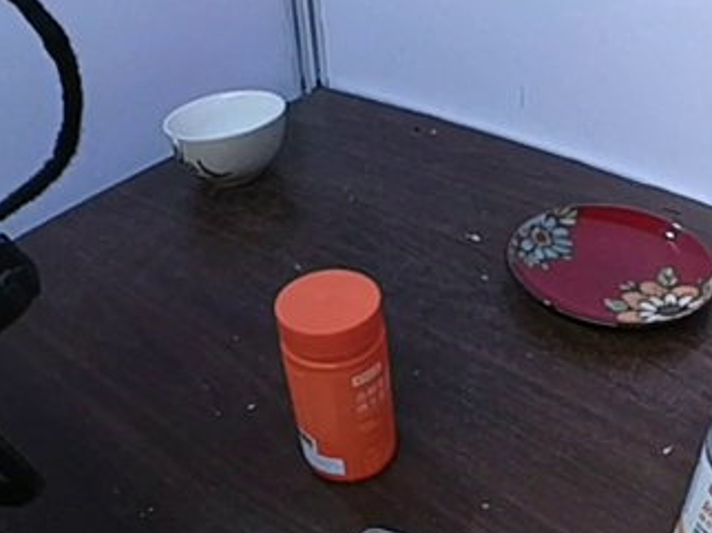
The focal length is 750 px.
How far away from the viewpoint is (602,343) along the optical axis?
0.477m

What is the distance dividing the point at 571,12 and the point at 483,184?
0.190 meters

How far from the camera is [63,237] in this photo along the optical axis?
672mm

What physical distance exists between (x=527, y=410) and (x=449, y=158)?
1.152 ft

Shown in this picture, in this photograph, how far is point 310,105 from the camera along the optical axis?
875mm

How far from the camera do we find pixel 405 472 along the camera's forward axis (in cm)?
40.4

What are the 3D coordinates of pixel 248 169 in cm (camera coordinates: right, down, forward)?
(-10.0, -9.1, 69.2)

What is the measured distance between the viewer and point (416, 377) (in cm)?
46.6

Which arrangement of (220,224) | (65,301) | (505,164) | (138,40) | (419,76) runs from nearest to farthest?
(65,301) → (220,224) → (505,164) → (138,40) → (419,76)

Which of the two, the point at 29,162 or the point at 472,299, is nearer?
the point at 472,299

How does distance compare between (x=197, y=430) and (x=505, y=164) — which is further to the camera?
(x=505, y=164)

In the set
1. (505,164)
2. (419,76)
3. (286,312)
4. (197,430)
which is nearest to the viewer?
(286,312)

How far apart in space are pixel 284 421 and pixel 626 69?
1.482ft

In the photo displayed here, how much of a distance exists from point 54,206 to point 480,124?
469 mm

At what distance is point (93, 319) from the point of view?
55.4 centimetres

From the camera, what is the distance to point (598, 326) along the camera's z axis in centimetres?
49.4

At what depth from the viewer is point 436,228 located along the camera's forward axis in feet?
2.014

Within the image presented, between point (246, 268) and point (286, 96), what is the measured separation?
0.430m

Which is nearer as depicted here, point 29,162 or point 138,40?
point 29,162

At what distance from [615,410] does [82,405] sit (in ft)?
1.123

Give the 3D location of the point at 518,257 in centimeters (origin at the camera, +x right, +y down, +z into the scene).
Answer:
(11.9, -0.7, 54.3)

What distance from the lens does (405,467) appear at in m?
0.406

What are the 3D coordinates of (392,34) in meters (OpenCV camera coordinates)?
(0.038, -0.268, 0.841)
